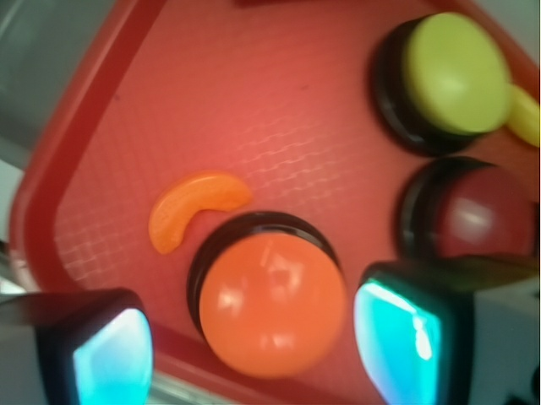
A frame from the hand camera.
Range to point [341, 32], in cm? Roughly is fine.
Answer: roughly 16 centimetres
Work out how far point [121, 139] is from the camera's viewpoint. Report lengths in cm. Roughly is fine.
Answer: roughly 15 centimetres
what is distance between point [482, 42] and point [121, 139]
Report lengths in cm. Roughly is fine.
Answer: roughly 21 centimetres
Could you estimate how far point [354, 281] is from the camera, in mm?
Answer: roughly 165 millimetres
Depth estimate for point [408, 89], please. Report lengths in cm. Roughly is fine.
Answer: roughly 15 centimetres
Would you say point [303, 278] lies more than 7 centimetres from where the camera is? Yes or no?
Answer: yes
